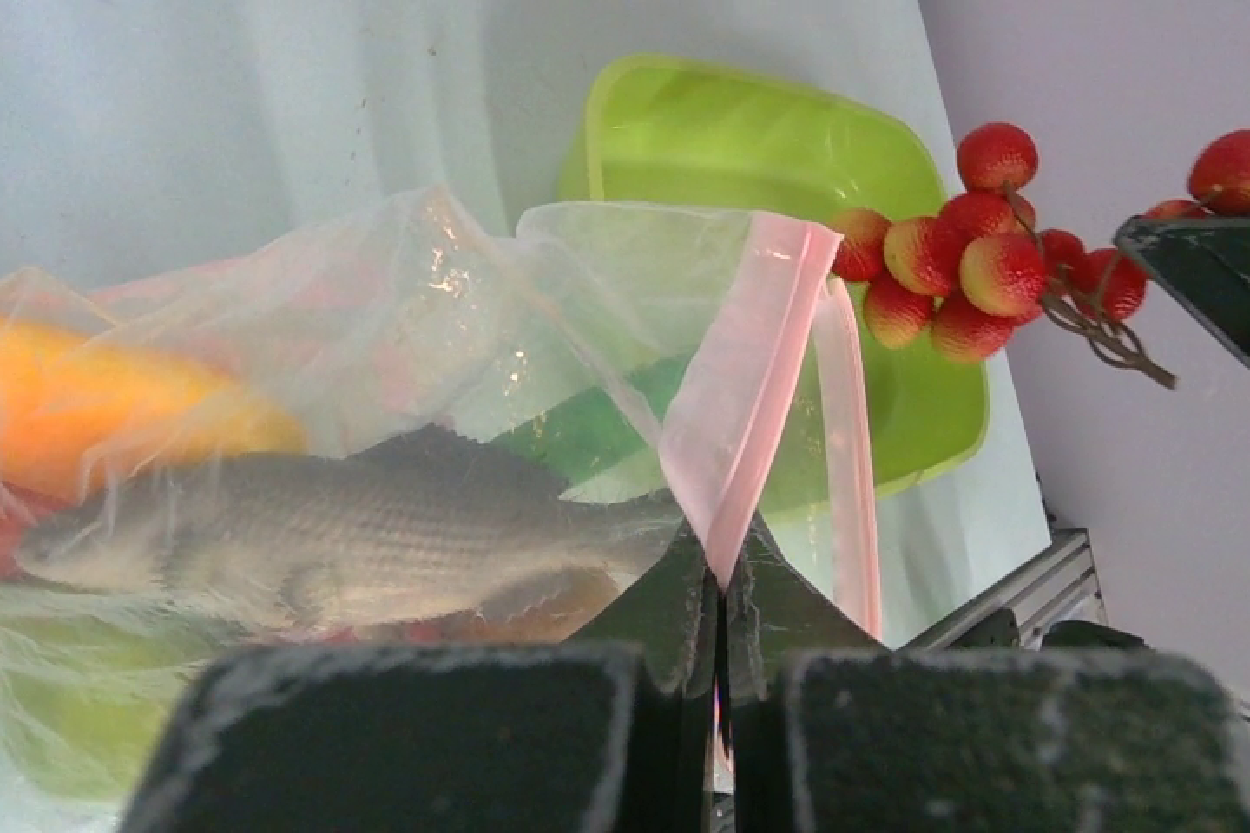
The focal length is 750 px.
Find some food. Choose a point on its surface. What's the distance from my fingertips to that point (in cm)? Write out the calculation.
Where the fingertips would meet: pixel (726, 513), depth ≈ 14.9 cm
Food: pixel (414, 530), depth ≈ 29.0 cm
Forward = object depth − fingertip depth = 29.0 − 14.9 = 14.1 cm
Right of the fingertips ≈ -12.3 cm
Down from the fingertips ≈ 2.5 cm
Distance = √(forward² + right² + down²) = √(14.1² + (-12.3)² + 2.5²) = 18.9 cm
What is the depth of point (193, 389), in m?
0.29
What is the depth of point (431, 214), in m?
0.38
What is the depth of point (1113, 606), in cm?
85.6
